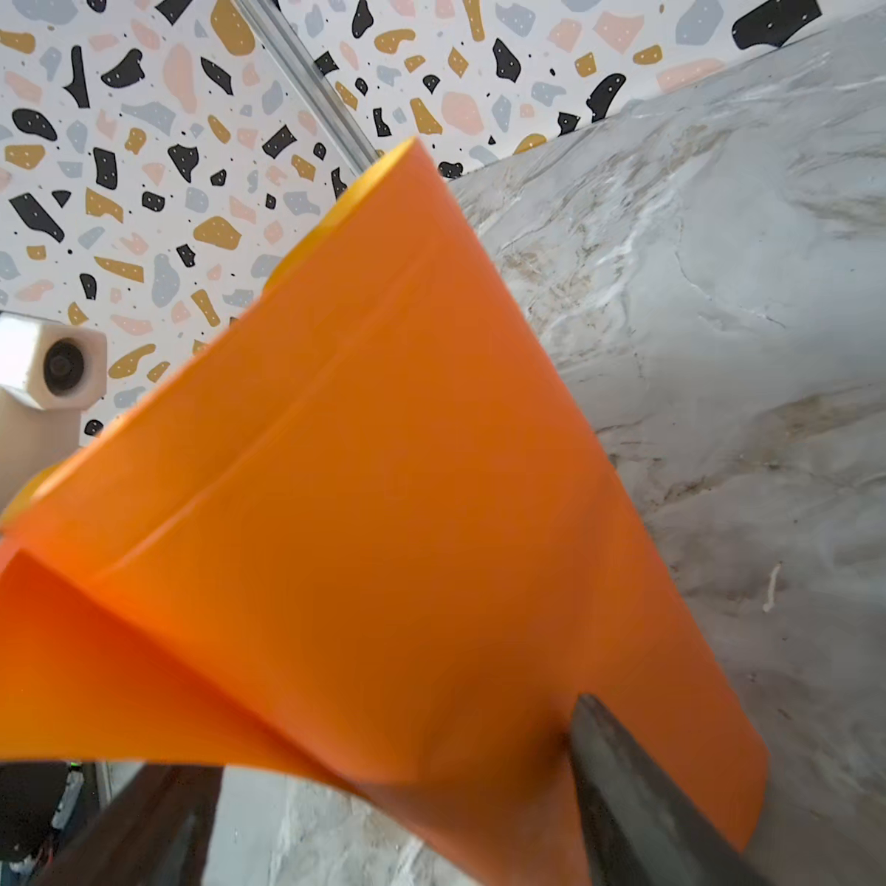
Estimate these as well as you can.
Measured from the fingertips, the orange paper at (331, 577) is 4.4 centimetres away.
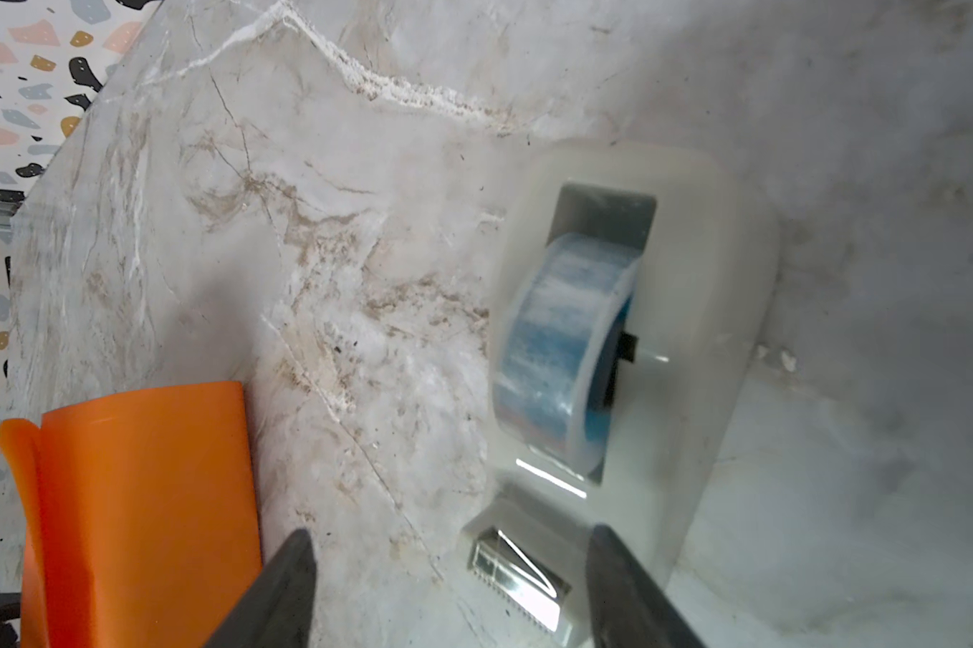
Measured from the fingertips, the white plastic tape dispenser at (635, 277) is 6.3 centimetres away.
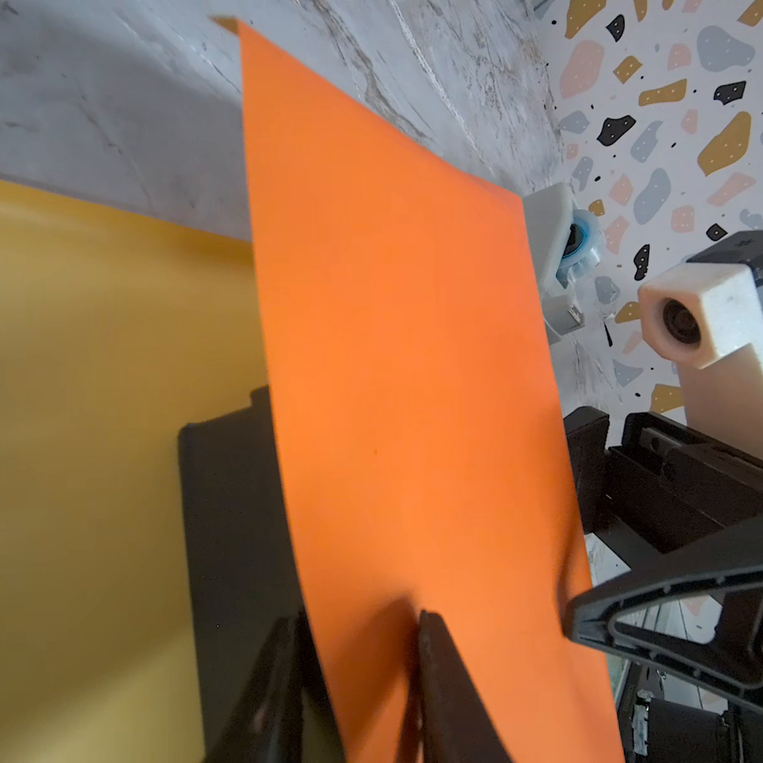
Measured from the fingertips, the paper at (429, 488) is 3.4 centimetres away.
